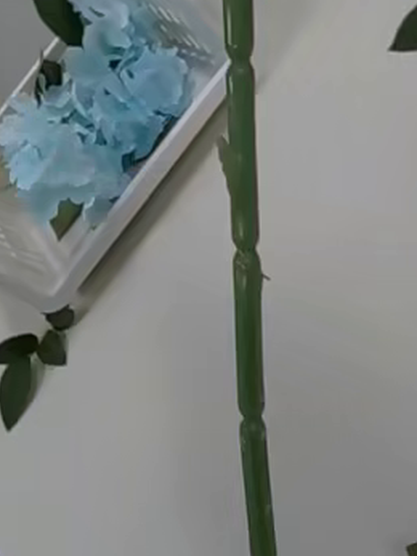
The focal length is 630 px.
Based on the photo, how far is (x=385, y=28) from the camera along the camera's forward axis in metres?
0.57

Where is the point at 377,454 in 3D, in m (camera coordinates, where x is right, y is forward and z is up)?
(0.107, 0.407, -0.110)

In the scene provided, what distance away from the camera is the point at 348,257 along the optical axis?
48.4 cm

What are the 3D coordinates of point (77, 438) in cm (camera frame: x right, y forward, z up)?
(-11.9, 60.5, -14.5)

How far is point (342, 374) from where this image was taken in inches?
17.59

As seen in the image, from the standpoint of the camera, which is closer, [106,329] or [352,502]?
[352,502]

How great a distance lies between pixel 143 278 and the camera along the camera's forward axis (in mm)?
644

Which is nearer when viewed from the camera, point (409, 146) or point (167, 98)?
point (409, 146)

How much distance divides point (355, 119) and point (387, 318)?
0.644ft

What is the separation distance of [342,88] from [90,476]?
1.358 feet

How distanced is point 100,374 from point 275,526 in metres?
0.25

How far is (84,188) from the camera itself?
0.64 metres

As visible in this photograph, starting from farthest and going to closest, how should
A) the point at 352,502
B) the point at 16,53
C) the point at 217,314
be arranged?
the point at 16,53 → the point at 217,314 → the point at 352,502

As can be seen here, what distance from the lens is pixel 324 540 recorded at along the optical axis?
407mm

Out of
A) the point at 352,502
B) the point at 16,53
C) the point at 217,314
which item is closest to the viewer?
the point at 352,502

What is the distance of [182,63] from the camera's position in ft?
2.34

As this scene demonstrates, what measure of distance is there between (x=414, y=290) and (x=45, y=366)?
41.2cm

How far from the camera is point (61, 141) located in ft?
2.02

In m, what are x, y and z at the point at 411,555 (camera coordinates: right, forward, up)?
(0.110, 0.354, -0.149)

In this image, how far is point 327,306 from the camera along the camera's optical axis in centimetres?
48.0

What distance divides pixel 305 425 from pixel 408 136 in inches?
9.43

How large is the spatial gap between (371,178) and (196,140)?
0.25 m

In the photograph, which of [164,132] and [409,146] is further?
[164,132]
